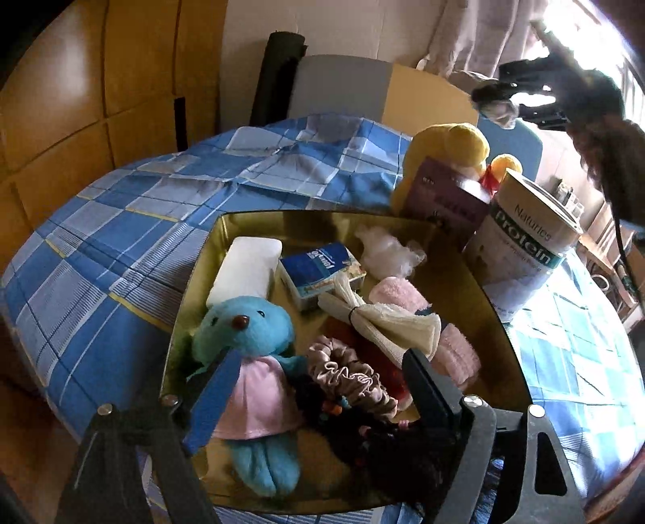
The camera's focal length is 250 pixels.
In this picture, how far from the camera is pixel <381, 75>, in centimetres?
68.3

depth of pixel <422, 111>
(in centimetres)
72.1

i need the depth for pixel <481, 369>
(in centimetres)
20.2

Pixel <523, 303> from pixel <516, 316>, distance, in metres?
0.049

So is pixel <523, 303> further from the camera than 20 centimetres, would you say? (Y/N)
Y

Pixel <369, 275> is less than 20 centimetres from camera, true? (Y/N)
N

